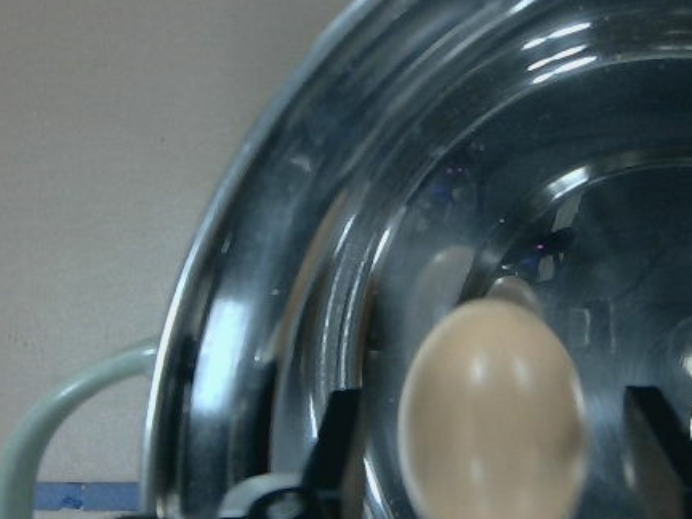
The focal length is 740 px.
From the tips of the fingers, how far is it to the egg? (Unit: inches)
=> approx. 0.4 inches
